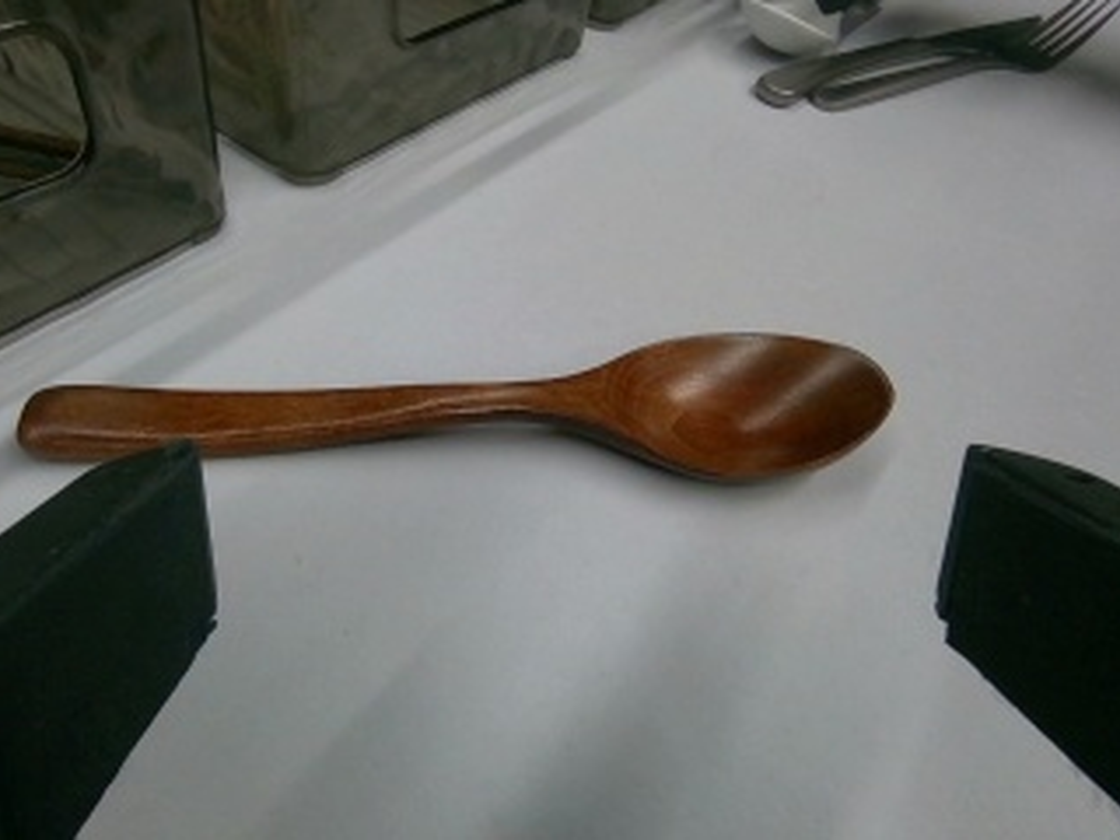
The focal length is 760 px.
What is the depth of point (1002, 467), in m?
0.078
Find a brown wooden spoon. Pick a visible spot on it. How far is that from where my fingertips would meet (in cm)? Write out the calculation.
Where the fingertips would meet: pixel (572, 470), depth ≈ 11.4 cm
Brown wooden spoon: pixel (467, 407), depth ≈ 16.1 cm
Forward = object depth - fingertip depth = 16.1 - 11.4 = 4.7 cm
Right of the fingertips ≈ -1.8 cm
Down from the fingertips ≈ -1.0 cm
Distance = √(forward² + right² + down²) = √(4.7² + (-1.8)² + (-1.0)²) = 5.1 cm
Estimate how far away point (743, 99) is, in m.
0.294
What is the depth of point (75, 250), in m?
0.169
